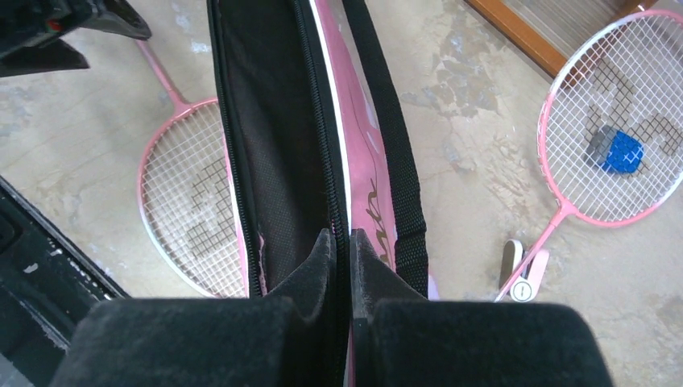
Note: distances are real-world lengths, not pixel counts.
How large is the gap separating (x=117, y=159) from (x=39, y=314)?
0.585 feet

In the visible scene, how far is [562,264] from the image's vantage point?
0.401 meters

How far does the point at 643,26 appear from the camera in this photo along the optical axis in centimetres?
40.3

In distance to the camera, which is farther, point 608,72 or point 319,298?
point 608,72

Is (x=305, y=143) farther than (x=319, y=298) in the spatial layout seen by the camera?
Yes

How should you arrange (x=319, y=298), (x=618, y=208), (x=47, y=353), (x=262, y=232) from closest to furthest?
(x=319, y=298) < (x=262, y=232) < (x=47, y=353) < (x=618, y=208)

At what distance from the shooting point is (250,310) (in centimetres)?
3.4

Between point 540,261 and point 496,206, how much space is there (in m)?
0.074

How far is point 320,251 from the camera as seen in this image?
113 millimetres

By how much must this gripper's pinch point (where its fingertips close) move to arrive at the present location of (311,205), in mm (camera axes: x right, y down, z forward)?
(-18, -12, 39)

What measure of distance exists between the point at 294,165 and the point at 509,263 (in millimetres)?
288

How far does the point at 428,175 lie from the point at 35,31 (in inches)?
13.88

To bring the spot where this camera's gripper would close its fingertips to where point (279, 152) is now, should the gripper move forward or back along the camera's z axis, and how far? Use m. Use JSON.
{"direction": "forward", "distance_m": 0.048}

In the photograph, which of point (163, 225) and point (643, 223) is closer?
point (163, 225)

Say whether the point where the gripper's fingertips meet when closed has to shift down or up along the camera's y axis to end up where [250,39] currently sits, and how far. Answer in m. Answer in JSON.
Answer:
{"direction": "up", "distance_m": 0.115}

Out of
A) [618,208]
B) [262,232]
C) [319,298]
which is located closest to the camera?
[319,298]

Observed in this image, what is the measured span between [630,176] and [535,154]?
0.112 m

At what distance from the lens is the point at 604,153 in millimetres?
388

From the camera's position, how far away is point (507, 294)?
37.3cm

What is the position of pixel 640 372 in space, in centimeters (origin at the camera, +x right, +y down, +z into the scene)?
(33.7, 19.9, 39.8)

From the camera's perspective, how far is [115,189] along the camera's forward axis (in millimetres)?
378

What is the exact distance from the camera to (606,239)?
0.406m

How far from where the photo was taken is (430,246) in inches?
15.49

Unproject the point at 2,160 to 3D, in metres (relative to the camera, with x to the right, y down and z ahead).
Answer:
(-0.372, -0.041, 0.373)

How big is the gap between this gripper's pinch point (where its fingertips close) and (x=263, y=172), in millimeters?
70

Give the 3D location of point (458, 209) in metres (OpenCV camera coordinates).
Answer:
(0.126, 0.011, 0.398)

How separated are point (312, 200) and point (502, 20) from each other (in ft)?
1.126
